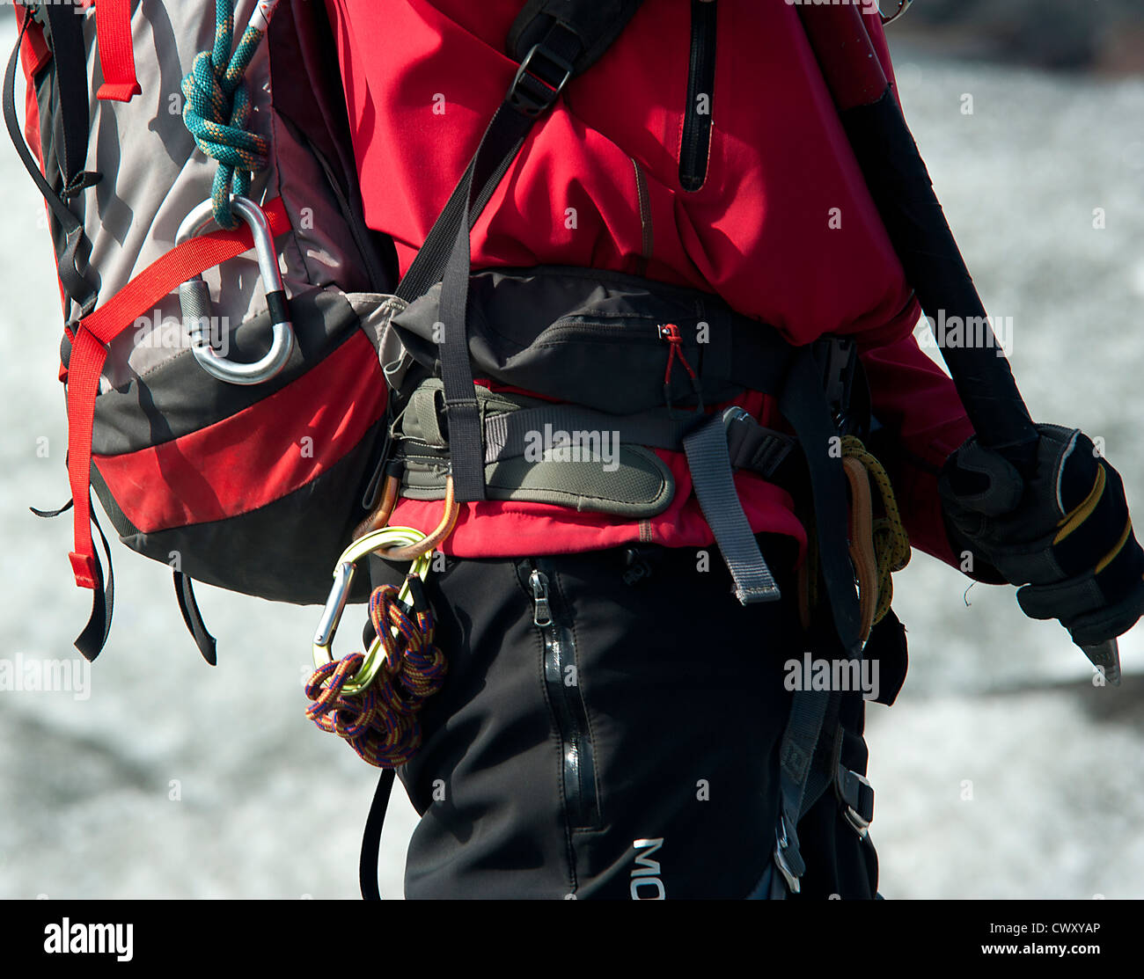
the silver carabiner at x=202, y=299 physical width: 6.6 cm.
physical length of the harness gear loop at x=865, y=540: 12.6 cm.
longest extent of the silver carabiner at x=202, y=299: 11.5 cm.
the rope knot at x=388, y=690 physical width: 6.5 cm.
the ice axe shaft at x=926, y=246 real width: 3.5 cm.
